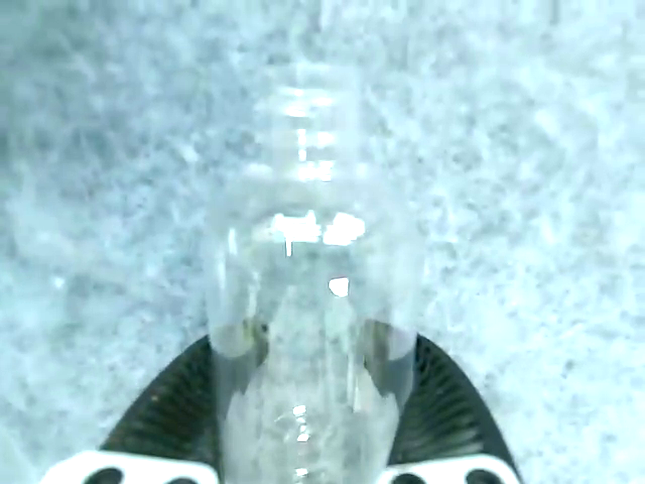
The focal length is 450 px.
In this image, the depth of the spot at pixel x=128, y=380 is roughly 118 mm.
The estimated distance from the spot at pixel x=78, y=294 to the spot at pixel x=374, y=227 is 75 mm.
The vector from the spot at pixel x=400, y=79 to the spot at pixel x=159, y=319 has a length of 83 mm.
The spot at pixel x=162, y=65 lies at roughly 103 mm from the camera.
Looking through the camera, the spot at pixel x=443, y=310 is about 117 mm away.
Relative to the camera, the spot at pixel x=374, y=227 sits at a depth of 106 mm.
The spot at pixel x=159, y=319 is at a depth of 115 mm.
